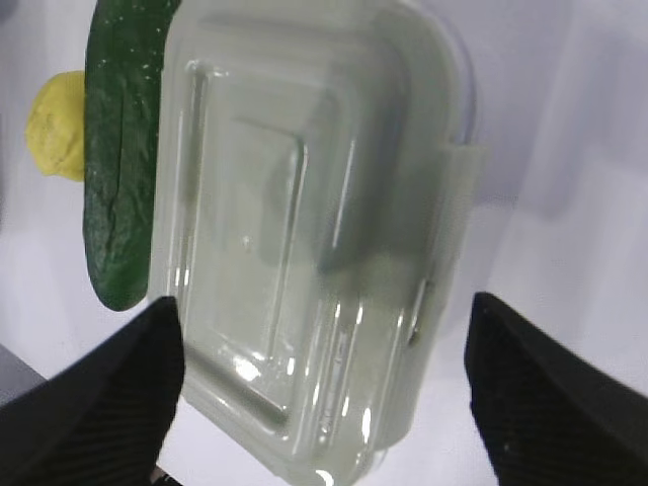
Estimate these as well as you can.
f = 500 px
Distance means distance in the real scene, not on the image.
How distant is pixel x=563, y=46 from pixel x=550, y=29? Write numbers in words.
Six millimetres
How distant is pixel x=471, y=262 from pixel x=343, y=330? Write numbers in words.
Fifty-eight millimetres
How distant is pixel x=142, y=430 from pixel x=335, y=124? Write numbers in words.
Seventy-nine millimetres
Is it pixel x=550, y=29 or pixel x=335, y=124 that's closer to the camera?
Pixel x=335, y=124
